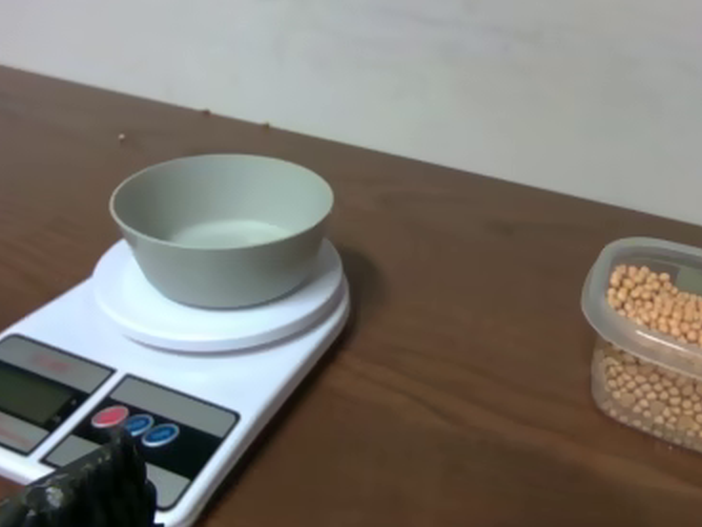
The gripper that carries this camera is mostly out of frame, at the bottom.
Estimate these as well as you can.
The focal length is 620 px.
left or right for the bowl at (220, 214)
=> Left
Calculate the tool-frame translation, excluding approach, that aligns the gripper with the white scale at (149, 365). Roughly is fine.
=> 15 centimetres left, then 10 centimetres down
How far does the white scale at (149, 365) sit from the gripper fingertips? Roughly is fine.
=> 26 centimetres
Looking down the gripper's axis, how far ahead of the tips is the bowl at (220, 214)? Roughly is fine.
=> 30 centimetres
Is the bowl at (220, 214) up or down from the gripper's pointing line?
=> Down
